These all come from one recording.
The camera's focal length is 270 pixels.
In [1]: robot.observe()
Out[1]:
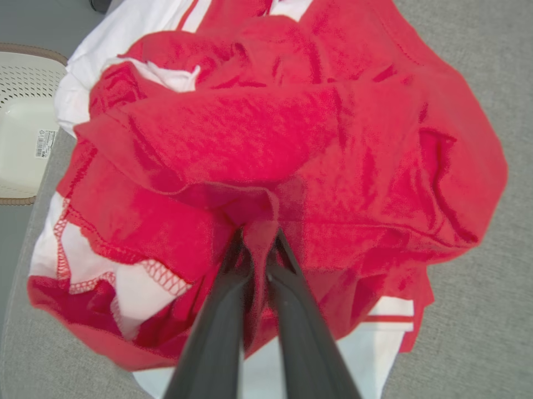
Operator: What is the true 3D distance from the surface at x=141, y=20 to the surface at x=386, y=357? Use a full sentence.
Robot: distance from the surface at x=141, y=20 to the surface at x=386, y=357 is roughly 234 mm
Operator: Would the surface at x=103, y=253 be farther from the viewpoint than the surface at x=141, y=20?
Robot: no
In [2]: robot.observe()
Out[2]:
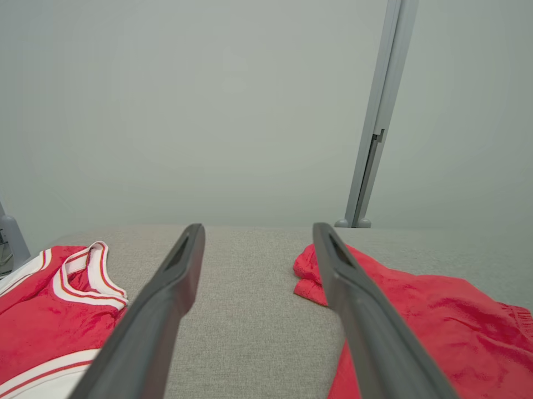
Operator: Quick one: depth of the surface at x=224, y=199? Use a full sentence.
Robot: The camera depth at the surface at x=224, y=199 is 745 mm.
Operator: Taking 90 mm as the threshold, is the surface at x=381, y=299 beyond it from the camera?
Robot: no
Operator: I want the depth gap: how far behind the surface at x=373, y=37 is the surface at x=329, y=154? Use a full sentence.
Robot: The depth offset of the surface at x=329, y=154 relative to the surface at x=373, y=37 is 116 mm.
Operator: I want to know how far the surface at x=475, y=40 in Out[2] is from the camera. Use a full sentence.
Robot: The camera is separated from the surface at x=475, y=40 in Out[2] by 604 mm.
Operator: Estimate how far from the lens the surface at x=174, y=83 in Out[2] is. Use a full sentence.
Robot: The surface at x=174, y=83 in Out[2] appears at a camera distance of 611 mm.
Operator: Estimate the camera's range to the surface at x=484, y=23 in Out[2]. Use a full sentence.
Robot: In camera coordinates, the surface at x=484, y=23 in Out[2] has a depth of 586 mm.
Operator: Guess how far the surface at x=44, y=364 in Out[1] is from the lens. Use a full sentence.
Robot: The surface at x=44, y=364 in Out[1] has a depth from the camera of 159 mm.
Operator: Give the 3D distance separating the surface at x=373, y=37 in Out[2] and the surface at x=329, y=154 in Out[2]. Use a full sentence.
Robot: The vector from the surface at x=373, y=37 in Out[2] to the surface at x=329, y=154 in Out[2] has a length of 278 mm.
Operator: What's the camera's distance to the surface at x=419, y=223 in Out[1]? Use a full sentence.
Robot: The surface at x=419, y=223 in Out[1] lies at roughly 122 mm from the camera.
